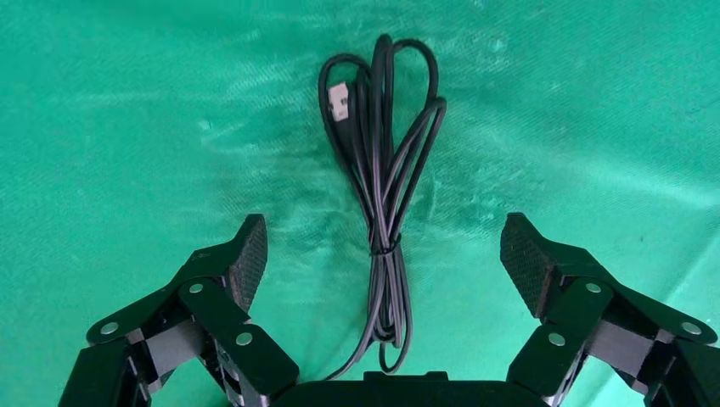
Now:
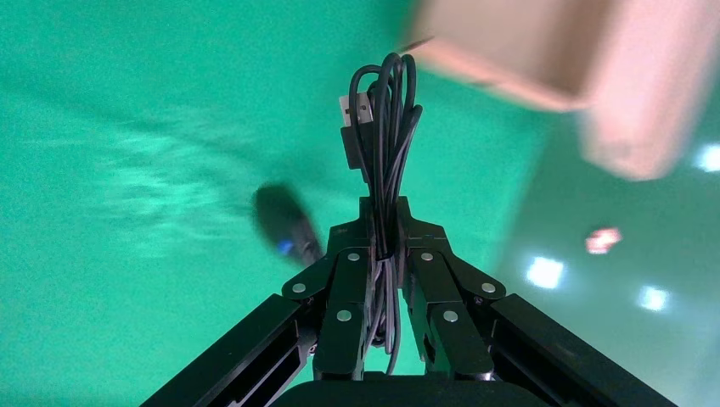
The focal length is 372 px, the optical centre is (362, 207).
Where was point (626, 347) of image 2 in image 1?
out of view
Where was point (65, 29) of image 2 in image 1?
out of view
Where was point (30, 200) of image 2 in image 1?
[75, 227]
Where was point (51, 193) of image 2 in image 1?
[107, 212]
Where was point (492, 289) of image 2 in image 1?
on the gripper
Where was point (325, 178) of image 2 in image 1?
[627, 142]
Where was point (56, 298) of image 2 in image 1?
hidden
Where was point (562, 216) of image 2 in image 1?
out of view
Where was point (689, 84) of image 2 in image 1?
out of view
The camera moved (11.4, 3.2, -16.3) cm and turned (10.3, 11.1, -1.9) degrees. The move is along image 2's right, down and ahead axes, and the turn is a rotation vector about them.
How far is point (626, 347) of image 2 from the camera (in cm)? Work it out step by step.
In image 1: out of view, so can't triangulate
Depth by eye ≈ 54.6 cm
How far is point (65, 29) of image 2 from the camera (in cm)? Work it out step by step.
In image 1: out of view, so can't triangulate
Depth by eye ≈ 26.1 cm
